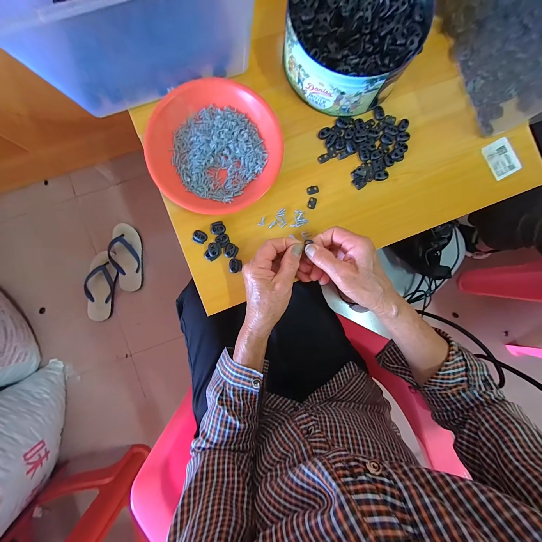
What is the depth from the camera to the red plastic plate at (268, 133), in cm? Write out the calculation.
Edge pixels: (143, 145), (283, 145)
True size across the line of sight ≈ 21.2 cm
Size in the image = 283 - 143 = 140 px
Focal length ≈ 240 px
Distance = focal length × true size / size in the image = 240 × 21.2 / 140 = 36.3 cm
